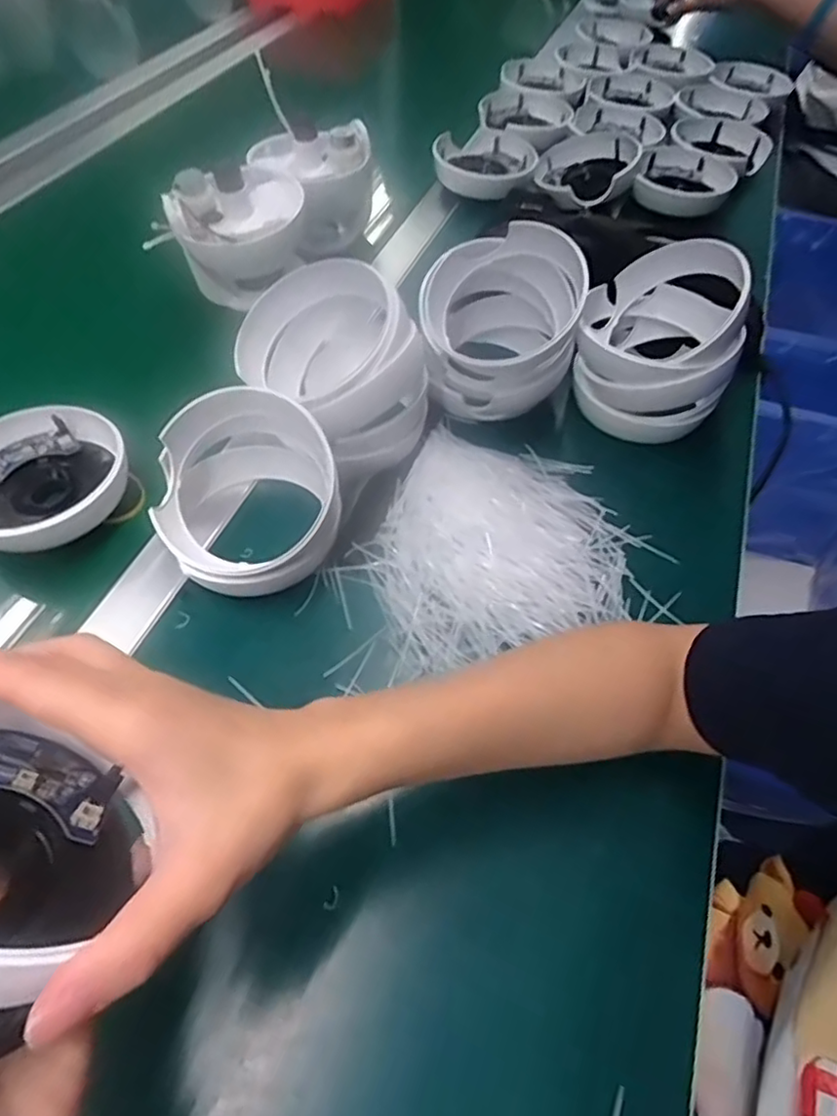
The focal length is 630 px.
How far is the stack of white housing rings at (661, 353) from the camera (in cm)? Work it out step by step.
Edge pixels: (664, 244), (664, 444)
Actual span: about 15.7 cm
Span in pixels = 444 - 244 = 200 px
Distance = focal length * actual span / span in pixels = 630 * 15.7 / 200 = 49.5 cm
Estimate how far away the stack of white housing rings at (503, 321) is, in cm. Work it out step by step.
Edge pixels: (509, 224), (509, 419)
Actual span: about 15.6 cm
Span in pixels = 419 - 224 = 195 px
Distance = focal length * actual span / span in pixels = 630 * 15.6 / 195 = 50.4 cm
